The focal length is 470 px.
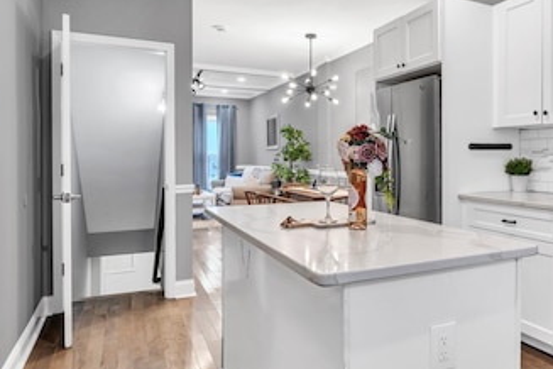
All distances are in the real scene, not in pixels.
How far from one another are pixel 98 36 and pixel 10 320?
222 cm

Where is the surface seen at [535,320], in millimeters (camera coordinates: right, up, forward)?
(1638, -861, 2791)

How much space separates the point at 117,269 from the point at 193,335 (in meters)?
1.62

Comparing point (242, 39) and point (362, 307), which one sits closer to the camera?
point (362, 307)

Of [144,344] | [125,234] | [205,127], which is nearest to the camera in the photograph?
[144,344]

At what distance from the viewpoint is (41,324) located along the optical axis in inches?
149

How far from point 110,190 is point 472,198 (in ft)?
11.6

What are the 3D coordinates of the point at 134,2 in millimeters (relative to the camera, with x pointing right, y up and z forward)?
(-1157, 1539, 4126)

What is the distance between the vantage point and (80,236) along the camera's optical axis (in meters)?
4.70

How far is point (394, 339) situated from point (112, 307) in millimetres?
3442

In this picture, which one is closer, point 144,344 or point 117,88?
point 144,344

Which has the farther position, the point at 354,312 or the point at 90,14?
the point at 90,14

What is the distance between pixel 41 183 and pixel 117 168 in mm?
1095

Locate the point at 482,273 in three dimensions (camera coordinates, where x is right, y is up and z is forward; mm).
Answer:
(619, -265, 1337)

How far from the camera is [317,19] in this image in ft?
17.3

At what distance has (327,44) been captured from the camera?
254 inches

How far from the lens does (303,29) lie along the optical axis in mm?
5741

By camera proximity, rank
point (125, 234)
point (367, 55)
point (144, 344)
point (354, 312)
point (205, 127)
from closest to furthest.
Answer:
1. point (354, 312)
2. point (144, 344)
3. point (125, 234)
4. point (367, 55)
5. point (205, 127)

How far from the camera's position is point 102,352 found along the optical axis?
3.26 metres

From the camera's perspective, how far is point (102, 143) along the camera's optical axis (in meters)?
4.80

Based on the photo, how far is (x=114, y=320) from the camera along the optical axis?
3878 mm

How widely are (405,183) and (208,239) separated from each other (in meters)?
3.93

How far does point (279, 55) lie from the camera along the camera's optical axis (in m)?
7.23
